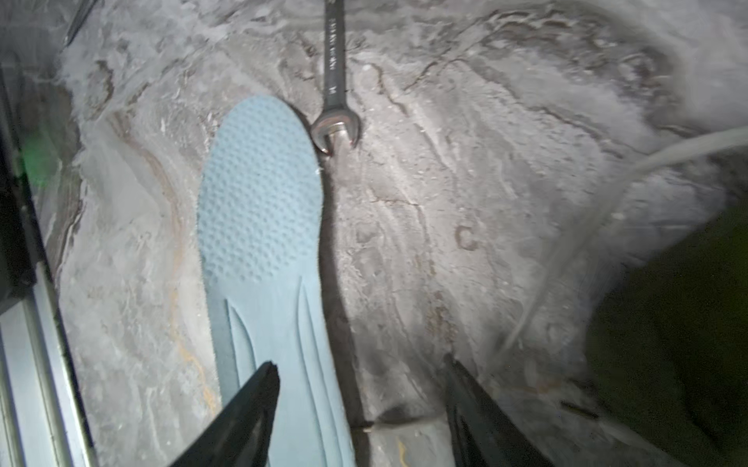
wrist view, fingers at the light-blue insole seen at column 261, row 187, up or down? up
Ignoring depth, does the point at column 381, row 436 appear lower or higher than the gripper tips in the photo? lower
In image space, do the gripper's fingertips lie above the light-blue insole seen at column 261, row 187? no
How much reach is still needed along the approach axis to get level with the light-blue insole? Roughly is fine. 96 millimetres
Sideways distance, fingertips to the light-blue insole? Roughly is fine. 66 millimetres to the left
